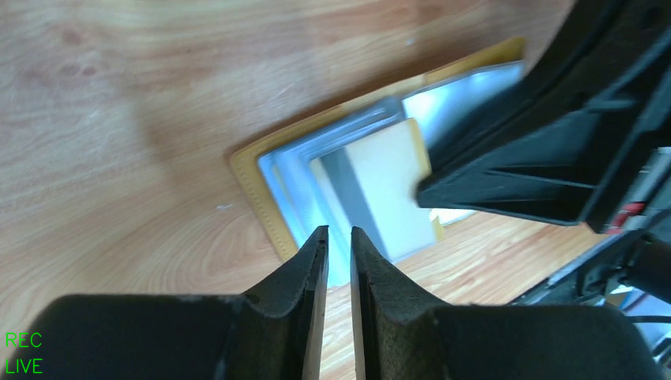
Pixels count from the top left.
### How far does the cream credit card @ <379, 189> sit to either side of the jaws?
It comes to 0.8 inches to the right.

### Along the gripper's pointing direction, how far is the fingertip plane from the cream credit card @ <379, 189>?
Approx. 1.3 inches.

